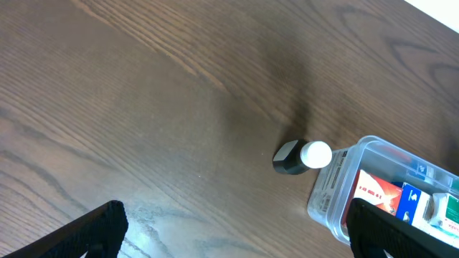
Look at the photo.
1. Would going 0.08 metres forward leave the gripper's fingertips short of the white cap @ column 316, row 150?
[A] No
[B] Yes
B
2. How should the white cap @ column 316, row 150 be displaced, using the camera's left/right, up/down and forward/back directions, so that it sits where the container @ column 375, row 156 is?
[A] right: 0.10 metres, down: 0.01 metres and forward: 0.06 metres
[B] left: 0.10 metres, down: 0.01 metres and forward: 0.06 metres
A
